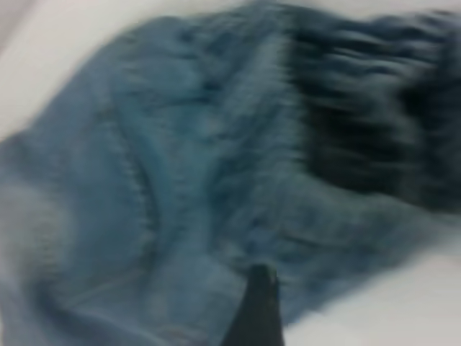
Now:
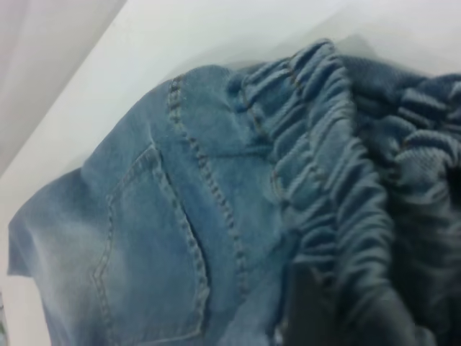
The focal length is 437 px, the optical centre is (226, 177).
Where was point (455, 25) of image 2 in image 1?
out of view
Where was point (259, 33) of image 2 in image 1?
out of view
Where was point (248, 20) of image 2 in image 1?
out of view
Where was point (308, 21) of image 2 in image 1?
out of view
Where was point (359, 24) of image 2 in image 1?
out of view
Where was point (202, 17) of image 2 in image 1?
out of view
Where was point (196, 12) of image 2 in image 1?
out of view
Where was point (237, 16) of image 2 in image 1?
out of view
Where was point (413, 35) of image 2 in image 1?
out of view
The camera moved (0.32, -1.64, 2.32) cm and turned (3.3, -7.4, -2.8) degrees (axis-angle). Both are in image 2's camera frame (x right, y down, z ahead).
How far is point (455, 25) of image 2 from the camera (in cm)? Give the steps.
In image 1: out of view, so can't triangulate
Depth: about 15.4 cm
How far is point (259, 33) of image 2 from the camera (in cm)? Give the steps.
In image 1: out of view, so can't triangulate
Depth: about 23.4 cm
